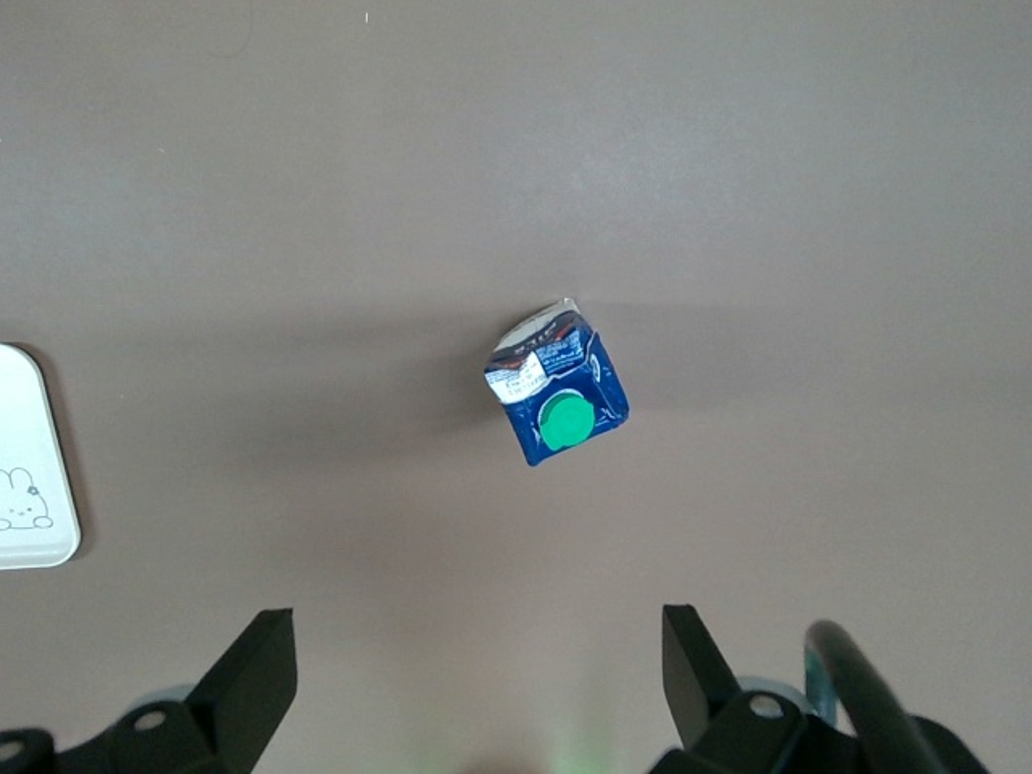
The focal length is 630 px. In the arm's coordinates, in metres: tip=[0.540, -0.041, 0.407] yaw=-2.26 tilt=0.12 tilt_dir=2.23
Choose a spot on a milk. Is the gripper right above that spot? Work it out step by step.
Milk: at (555, 403)
Going straight down, the gripper lands at: (506, 410)
Offset right in the picture ≈ 0.028 m
Offset up in the picture ≈ 0.004 m
Picture right, in the arm's axes = (cos(yaw), sin(yaw)) = (cos(-2.26), sin(-2.26)) = (-0.636, -0.772)
Picture up, in the arm's axes = (-sin(yaw), cos(yaw)) = (0.772, -0.636)
Move = offset right × picture right + offset up × picture up = 0.028 × (-0.636, -0.772) + 0.004 × (0.772, -0.636) = (-0.015, -0.024) m
Goal = tip + move = (0.540, -0.041) + (-0.015, -0.024) = (0.525, -0.065) m
Distance to move = √((-0.015)² + (-0.024)²) = 0.028 m
Lined up (within 0.02 m)? 0.028 ≥ 0.02, so no
